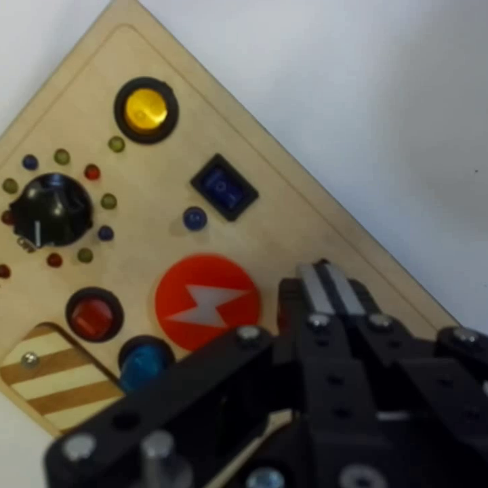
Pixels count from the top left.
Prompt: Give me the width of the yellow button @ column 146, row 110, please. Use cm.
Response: 1.4 cm

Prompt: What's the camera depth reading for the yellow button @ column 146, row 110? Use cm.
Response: 17.0 cm

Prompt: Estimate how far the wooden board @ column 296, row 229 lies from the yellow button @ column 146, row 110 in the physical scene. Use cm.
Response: 6.7 cm

